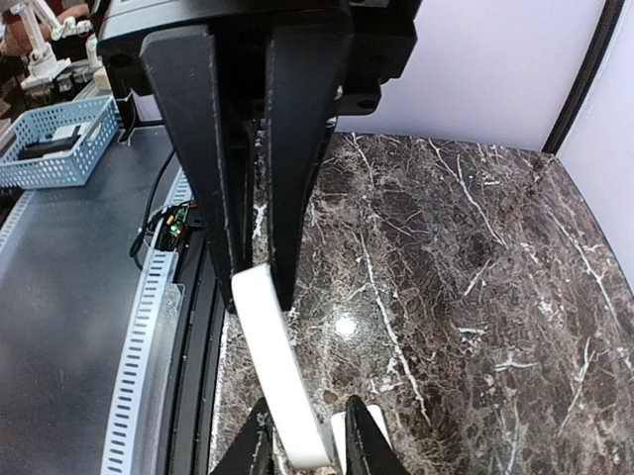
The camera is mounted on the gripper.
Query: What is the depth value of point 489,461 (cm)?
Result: 29.2 centimeters.
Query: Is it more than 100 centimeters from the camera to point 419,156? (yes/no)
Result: No.
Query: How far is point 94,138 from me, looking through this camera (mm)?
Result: 556 millimeters.
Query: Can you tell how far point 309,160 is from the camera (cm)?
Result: 8.0 centimeters.
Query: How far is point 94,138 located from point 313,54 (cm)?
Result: 66.0 centimeters.
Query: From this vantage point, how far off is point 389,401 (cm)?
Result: 34.5 centimeters.
